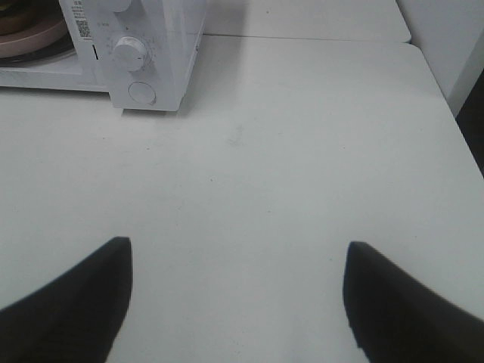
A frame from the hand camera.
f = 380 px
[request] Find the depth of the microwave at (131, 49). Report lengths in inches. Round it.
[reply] About 17 inches.
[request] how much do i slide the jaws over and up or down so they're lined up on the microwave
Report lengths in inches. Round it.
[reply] 5 inches left and 2 inches up.
